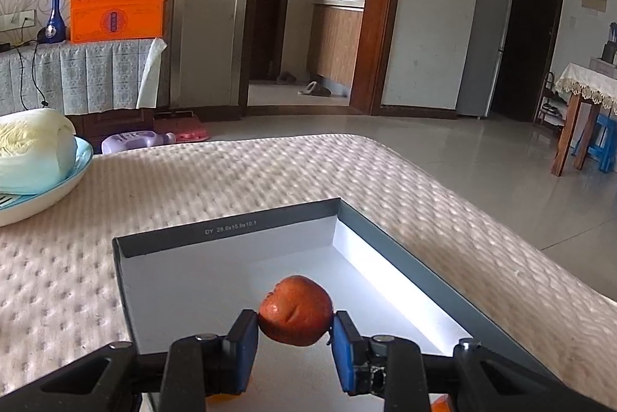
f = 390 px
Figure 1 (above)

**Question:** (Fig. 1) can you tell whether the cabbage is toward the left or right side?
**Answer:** left

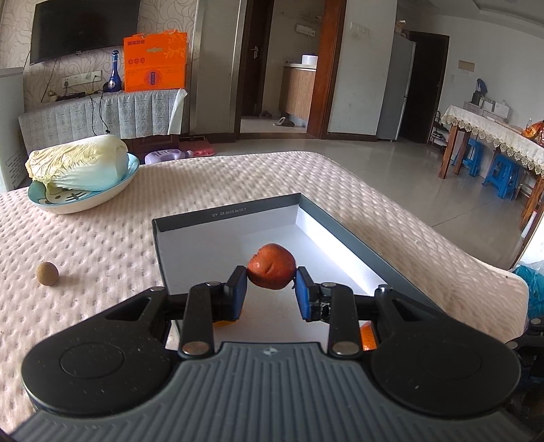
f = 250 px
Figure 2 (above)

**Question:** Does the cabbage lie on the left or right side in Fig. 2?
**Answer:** left

